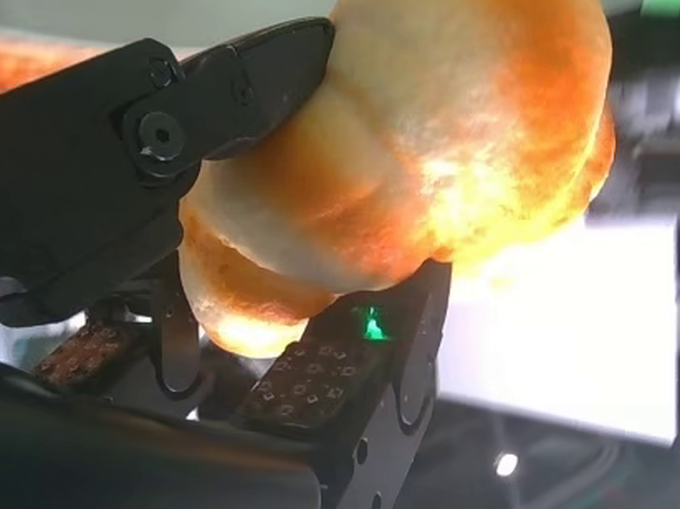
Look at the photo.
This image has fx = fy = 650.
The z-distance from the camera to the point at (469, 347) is 2.91 m.
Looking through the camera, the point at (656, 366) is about 2.31 m away.
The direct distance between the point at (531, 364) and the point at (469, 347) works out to 0.32 m.
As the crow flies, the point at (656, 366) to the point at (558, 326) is 0.39 m.
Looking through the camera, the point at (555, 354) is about 2.59 m away.
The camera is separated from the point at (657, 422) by 2.33 m.
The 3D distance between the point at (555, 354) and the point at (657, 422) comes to 0.44 m.
